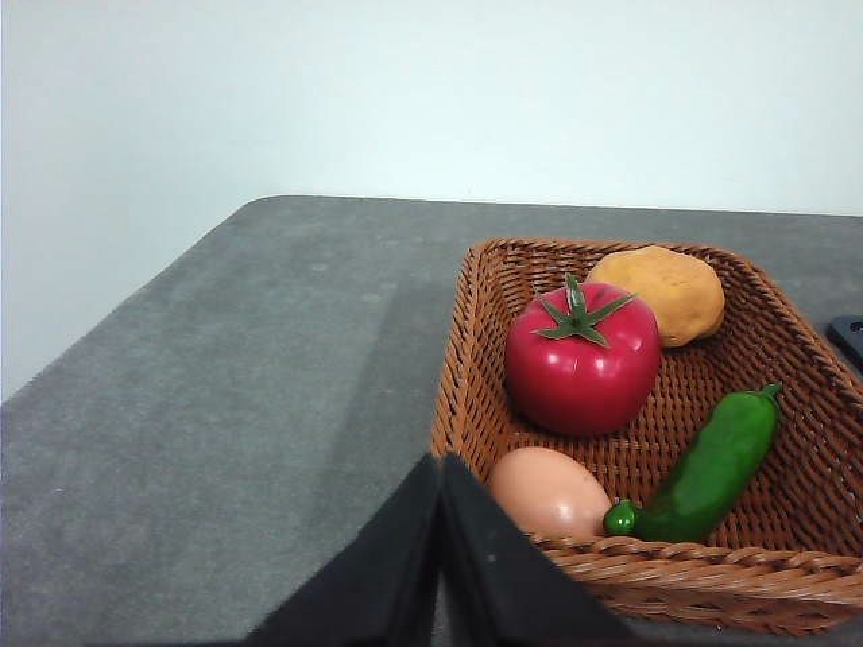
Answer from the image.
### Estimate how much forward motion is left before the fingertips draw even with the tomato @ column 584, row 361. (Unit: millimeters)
169

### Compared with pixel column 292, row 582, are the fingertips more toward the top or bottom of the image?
top

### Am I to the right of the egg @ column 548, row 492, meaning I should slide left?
no

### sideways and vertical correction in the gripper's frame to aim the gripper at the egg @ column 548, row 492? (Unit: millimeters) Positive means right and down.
+41, +78

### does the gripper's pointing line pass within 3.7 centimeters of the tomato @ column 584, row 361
no

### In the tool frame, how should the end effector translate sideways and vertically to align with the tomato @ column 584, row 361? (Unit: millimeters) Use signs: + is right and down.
+69, +51

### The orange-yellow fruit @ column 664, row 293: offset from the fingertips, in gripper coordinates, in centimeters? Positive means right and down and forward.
+13.6, +4.3, +25.5

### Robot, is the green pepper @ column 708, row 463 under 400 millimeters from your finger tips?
yes

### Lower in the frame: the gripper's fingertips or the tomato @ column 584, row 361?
the gripper's fingertips

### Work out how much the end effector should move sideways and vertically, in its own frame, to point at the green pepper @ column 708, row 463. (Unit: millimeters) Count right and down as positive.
+117, +82

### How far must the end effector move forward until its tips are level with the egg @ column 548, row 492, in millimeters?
100

